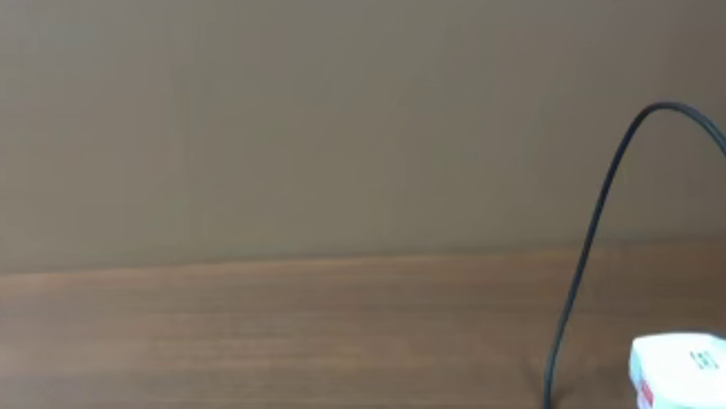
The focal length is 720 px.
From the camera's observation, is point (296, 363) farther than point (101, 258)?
No

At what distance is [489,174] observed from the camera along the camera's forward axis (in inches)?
23.74

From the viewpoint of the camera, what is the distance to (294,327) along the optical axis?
1.699 feet

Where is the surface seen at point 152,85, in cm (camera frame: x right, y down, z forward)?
(-17.6, -9.8, 59.4)

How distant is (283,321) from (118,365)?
0.406 feet

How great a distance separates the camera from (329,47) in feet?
1.89

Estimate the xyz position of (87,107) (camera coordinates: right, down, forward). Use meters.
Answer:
(-0.236, -0.082, 0.603)

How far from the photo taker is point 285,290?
22.80 inches

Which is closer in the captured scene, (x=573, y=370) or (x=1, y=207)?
(x=573, y=370)

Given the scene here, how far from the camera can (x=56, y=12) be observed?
0.58 metres

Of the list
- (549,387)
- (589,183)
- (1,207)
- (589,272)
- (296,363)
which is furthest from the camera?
(1,207)

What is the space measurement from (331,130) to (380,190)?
65 millimetres

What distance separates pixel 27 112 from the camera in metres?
0.61

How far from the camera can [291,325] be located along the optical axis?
52.2 centimetres

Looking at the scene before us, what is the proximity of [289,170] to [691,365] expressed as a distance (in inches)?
14.18

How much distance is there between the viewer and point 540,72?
0.57 metres

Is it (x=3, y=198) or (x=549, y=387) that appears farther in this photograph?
(x=3, y=198)

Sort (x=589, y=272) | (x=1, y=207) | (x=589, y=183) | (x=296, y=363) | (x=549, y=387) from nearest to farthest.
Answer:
(x=549, y=387), (x=296, y=363), (x=589, y=272), (x=589, y=183), (x=1, y=207)

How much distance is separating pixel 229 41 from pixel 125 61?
0.296ft

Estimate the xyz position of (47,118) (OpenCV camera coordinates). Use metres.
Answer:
(-0.275, -0.075, 0.609)

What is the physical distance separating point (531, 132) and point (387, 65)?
0.12 m

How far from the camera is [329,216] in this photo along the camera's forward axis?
0.62 meters

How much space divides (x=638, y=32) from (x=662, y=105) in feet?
0.18
